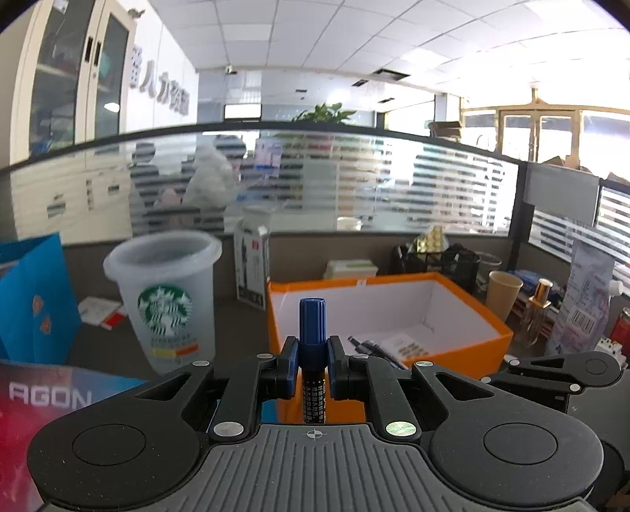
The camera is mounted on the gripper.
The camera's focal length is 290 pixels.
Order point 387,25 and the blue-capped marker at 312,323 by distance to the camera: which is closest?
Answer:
blue-capped marker at 312,323
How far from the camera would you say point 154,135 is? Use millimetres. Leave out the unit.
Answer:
453
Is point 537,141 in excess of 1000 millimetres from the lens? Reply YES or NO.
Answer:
YES.
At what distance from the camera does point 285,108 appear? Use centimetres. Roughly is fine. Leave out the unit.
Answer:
474
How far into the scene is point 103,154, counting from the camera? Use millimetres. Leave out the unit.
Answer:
440
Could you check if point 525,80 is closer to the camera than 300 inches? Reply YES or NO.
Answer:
YES.
